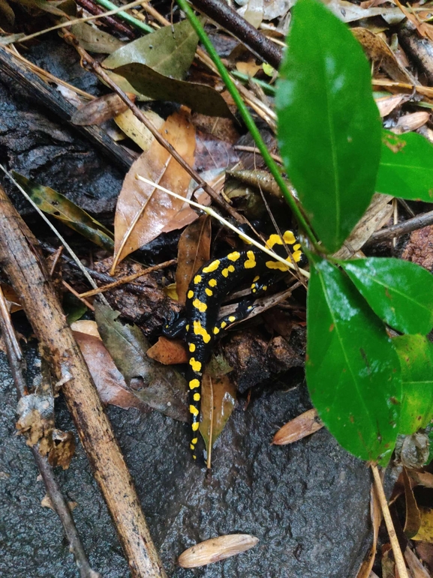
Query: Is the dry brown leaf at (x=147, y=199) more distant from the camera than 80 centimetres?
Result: no
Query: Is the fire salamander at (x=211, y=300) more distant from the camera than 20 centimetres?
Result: yes
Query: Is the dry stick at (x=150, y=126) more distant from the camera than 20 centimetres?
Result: yes
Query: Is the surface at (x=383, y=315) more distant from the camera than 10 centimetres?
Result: yes
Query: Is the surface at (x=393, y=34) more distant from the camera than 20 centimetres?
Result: yes
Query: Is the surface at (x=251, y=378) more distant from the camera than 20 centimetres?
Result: yes
